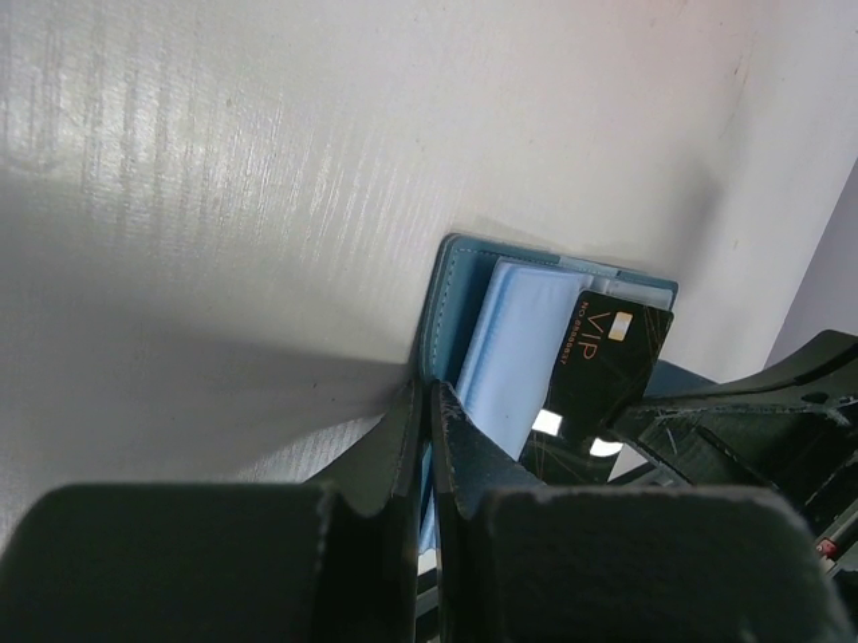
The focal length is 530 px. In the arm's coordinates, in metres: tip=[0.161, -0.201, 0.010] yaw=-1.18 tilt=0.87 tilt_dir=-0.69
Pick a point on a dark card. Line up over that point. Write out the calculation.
Dark card: pixel (614, 335)
Where the gripper would land: (423, 388)
Error right in the picture ≈ 0.083 m
Error up in the picture ≈ -0.011 m (measured in the arm's xy plane; from this camera angle, the point appears above the landing spot)
Picture right, in the arm's axes = (cos(yaw), sin(yaw)) = (cos(-1.18), sin(-1.18)) = (0.381, -0.925)
Picture up, in the arm's axes = (-sin(yaw), cos(yaw)) = (0.925, 0.381)
Move = error right × picture right + error up × picture up = 0.083 × (0.381, -0.925) + (-0.011) × (0.925, 0.381) = (0.021, -0.081) m
Goal = tip + move = (0.161, -0.201) + (0.021, -0.081) = (0.182, -0.282) m
Length of the move = √(0.021² + (-0.081)²) = 0.084 m
Lined up to begin with (within 0.02 m)? 0.084 ≥ 0.02, so no
